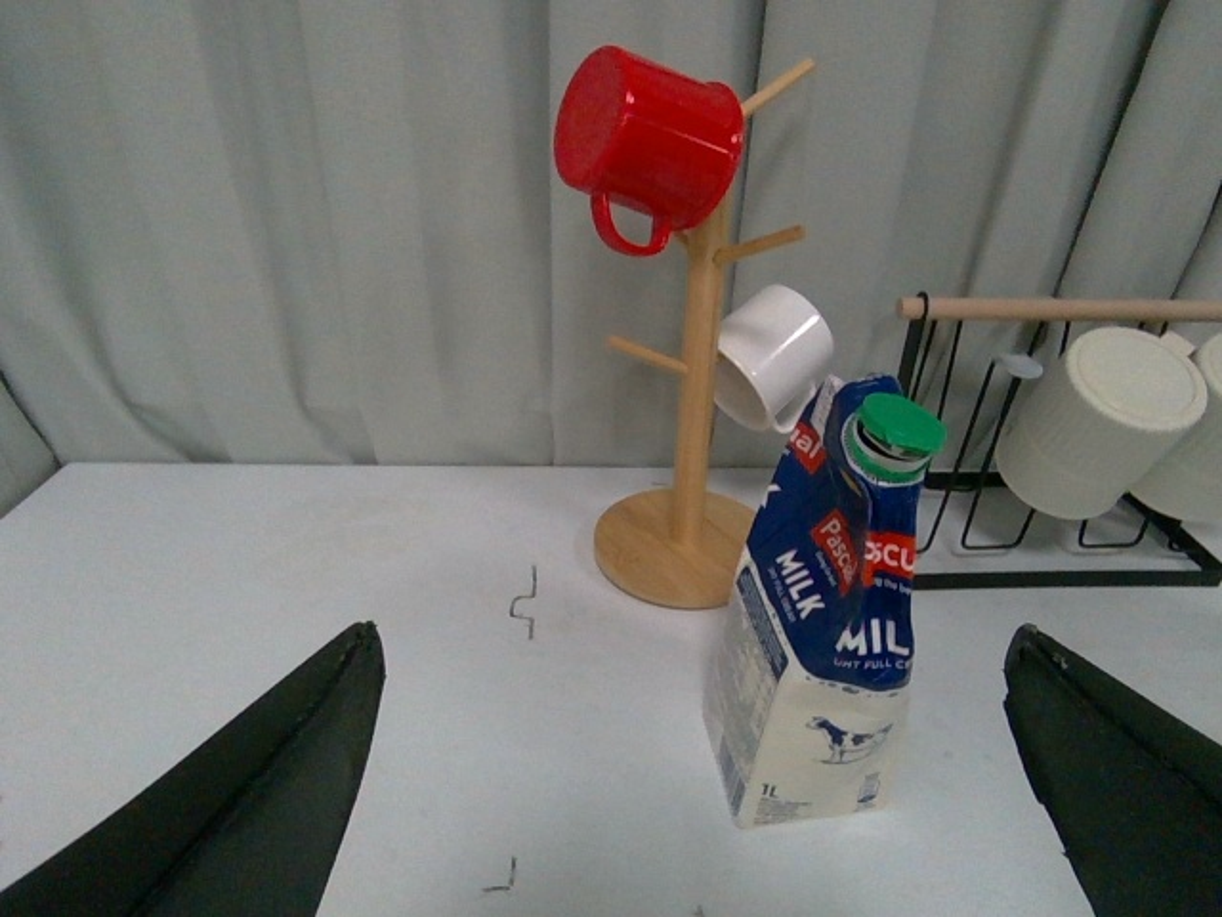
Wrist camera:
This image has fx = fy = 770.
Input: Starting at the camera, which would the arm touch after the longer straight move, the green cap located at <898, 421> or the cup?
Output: The cup
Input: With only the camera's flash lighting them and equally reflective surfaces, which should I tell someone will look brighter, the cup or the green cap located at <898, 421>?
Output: The green cap
